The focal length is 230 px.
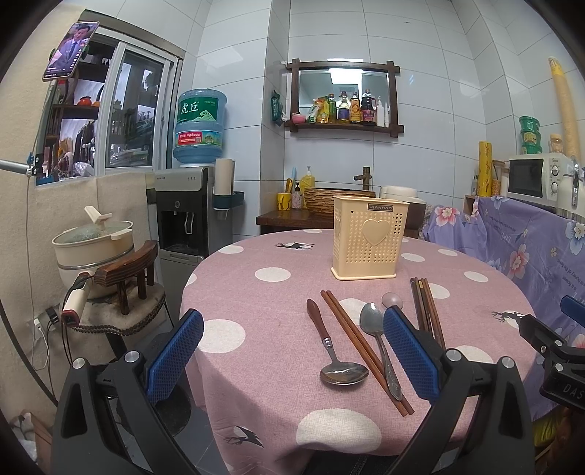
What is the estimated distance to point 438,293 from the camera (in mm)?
352

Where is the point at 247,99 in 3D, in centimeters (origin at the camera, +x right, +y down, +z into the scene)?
(-24.3, -78.2, 100.0)

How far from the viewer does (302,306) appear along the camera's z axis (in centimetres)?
32.9

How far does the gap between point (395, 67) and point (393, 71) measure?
41 mm

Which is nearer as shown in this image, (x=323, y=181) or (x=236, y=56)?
(x=236, y=56)

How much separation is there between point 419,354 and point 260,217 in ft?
3.490

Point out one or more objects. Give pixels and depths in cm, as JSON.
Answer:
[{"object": "reddish chopsticks", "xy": [362, 347], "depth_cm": 23.3}, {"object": "wooden-handled spoon", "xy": [327, 343], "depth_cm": 24.0}]

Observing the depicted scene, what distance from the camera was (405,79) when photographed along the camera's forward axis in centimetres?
106.7

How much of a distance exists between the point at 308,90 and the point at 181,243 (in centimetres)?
127.5

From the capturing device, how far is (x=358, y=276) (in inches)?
16.55

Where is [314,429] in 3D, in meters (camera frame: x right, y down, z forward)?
(0.017, 0.150, 0.137)

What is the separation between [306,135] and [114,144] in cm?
115.9

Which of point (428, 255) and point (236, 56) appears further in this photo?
point (236, 56)

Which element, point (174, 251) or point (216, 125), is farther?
point (174, 251)

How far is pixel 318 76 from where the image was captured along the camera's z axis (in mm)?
1222

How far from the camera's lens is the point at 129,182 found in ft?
2.677

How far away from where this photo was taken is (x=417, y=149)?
1203 millimetres

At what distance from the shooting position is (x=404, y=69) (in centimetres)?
104.0
